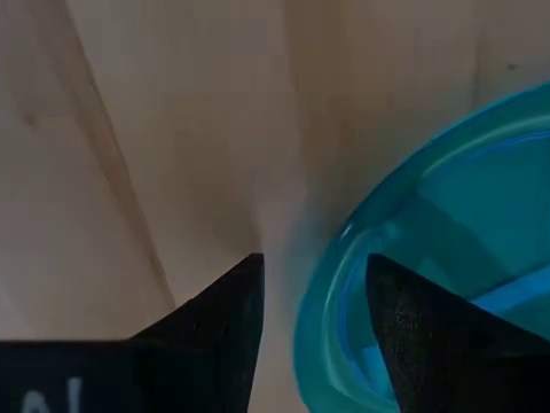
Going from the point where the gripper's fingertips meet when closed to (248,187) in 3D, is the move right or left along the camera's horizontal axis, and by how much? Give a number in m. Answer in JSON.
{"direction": "left", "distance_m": 0.022}

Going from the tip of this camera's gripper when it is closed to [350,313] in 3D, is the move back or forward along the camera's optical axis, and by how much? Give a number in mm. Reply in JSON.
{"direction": "forward", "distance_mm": 27}

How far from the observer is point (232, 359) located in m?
0.065

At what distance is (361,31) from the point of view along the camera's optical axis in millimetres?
96

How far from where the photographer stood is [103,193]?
0.107m

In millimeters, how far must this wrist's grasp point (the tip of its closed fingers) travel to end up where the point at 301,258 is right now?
16

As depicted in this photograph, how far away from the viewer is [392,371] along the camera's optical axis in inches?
3.44

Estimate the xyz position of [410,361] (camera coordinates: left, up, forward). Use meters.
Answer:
(-0.029, -0.033, 0.077)

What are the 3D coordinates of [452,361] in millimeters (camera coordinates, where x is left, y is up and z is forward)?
(-30, -26, 62)

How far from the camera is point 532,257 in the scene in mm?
128

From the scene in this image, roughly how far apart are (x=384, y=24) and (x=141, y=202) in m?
0.083

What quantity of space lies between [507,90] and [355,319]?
0.091m

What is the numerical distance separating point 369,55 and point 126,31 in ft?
0.201

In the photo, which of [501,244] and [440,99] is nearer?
[440,99]

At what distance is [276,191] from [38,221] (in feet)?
0.228

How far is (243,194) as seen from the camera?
0.112 m

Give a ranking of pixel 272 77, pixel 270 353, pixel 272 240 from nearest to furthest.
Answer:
pixel 272 77 < pixel 272 240 < pixel 270 353

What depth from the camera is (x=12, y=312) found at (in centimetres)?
12.1

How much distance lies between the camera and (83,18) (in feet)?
0.288

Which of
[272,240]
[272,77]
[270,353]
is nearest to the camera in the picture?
[272,77]

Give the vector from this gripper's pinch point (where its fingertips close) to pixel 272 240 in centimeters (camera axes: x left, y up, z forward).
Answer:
(1.5, 0.9, 1.1)

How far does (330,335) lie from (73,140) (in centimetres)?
10.7

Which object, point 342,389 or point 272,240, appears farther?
point 342,389

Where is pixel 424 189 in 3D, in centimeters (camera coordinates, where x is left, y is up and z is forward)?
(-4.8, 0.5, 11.6)

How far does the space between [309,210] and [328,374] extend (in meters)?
0.074

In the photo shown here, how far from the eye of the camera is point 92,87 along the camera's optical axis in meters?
0.094
